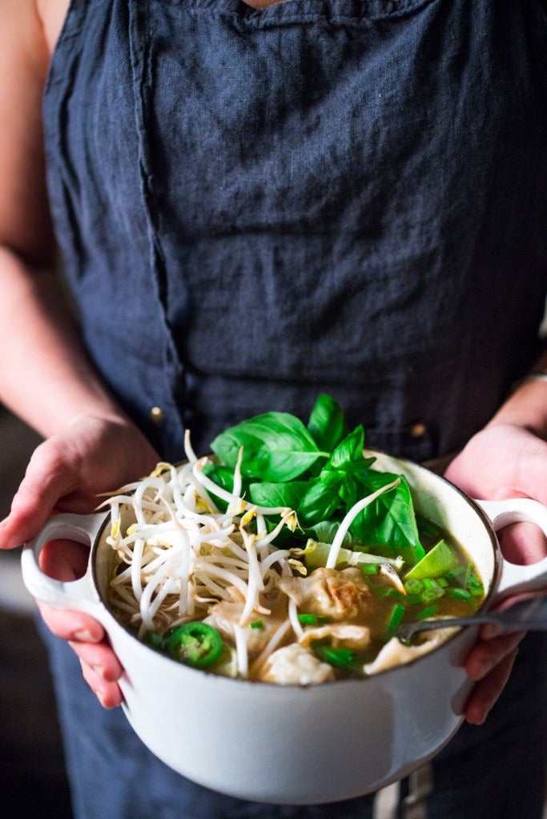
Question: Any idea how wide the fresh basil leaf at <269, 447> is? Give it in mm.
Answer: 40

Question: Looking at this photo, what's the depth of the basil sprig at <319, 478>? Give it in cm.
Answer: 68.7

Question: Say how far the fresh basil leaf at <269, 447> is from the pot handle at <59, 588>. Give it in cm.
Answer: 16.2

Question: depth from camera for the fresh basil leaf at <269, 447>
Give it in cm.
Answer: 70.5

